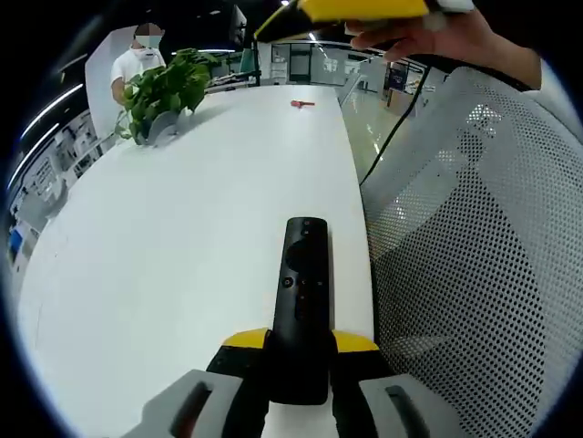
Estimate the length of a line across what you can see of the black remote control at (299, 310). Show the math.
True size ≈ 3.4 cm
Edges: (275, 309), (329, 312)
Size in pixels = √((329 - 275)² + (312 - 309)²) = 54 px
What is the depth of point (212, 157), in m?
0.292
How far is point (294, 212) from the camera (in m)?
0.201
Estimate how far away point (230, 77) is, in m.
1.228
